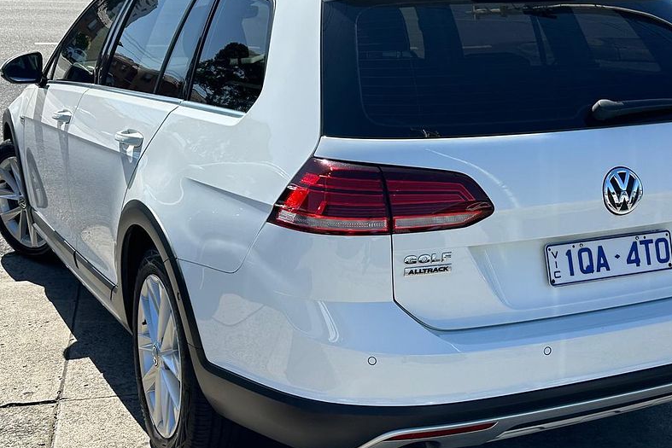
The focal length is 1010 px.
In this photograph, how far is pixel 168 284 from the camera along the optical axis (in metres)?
3.36

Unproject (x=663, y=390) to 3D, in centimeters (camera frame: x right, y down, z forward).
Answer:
(99, 51, 301)

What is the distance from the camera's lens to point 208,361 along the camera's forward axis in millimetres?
3153

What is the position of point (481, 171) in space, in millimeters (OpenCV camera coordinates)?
(397, -142, 2733)

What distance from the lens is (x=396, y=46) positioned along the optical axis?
2904 mm

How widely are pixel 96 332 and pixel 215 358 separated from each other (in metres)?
1.95

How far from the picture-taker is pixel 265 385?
9.59ft

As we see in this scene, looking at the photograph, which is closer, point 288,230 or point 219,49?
point 288,230

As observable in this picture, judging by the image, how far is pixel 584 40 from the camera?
3.12m

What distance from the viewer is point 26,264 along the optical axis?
5.91 metres

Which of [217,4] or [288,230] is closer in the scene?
[288,230]

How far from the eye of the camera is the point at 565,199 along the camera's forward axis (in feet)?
9.20

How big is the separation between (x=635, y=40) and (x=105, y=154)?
2.06 meters

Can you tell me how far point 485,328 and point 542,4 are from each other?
1070mm

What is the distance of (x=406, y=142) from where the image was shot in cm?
274

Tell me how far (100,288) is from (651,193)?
234 centimetres

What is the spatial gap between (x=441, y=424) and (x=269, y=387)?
1.66 feet

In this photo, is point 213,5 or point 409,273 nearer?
point 409,273

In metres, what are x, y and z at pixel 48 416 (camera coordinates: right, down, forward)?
(-1.13, 0.76, 4.04)

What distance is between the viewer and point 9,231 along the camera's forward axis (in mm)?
5882

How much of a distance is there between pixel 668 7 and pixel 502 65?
79cm
